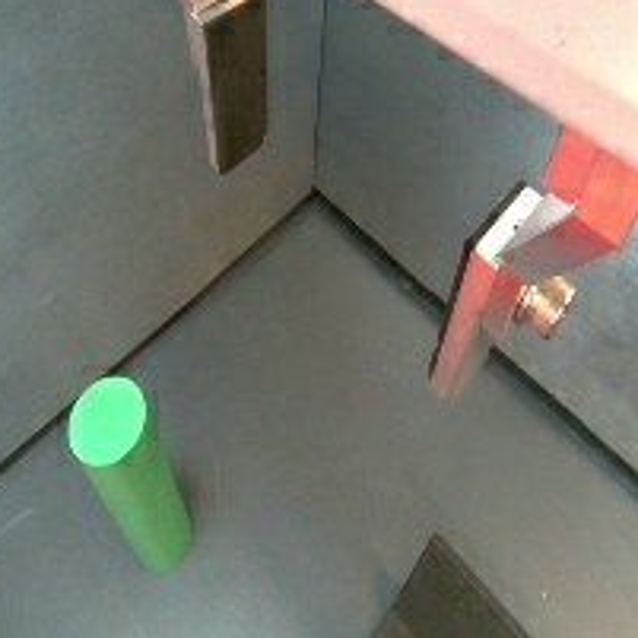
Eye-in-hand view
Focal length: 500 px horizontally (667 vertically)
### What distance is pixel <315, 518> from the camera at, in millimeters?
289

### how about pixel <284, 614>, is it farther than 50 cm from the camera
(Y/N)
N

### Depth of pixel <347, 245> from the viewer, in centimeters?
39.4

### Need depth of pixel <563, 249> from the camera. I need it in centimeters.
9.5

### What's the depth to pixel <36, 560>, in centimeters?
27.2

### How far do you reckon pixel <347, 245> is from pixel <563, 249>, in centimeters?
30.1

